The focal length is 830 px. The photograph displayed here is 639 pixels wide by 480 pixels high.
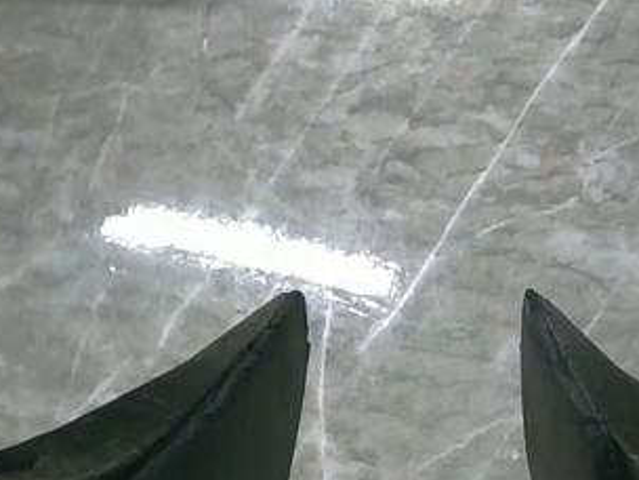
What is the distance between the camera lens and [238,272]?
1.284ft

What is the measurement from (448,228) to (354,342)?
0.07 m

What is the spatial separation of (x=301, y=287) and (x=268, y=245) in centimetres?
2.5

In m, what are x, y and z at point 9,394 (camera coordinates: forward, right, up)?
(0.436, -0.151, -0.076)

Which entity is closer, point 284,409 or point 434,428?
point 284,409

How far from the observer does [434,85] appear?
0.35m

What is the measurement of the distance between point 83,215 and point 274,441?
0.995 feet

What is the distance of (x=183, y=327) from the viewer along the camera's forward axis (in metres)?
0.40

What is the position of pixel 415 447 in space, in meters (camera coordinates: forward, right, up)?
(0.382, 0.045, -0.095)

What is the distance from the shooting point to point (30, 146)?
409 millimetres

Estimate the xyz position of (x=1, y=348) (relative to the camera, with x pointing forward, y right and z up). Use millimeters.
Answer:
(433, -154, -53)

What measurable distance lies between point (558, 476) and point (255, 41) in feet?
0.99

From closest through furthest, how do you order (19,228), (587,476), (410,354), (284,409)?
(587,476) < (284,409) < (410,354) < (19,228)

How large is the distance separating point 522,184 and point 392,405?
0.387 feet

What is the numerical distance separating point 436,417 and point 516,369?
1.72 inches

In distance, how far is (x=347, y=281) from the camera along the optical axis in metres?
0.38

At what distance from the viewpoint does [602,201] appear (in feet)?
1.12

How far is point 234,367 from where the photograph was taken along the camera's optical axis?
108 millimetres

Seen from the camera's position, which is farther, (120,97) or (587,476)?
(120,97)

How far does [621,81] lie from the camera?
0.33 metres

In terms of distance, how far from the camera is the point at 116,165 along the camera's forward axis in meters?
0.40

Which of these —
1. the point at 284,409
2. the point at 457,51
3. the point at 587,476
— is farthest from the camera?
the point at 457,51
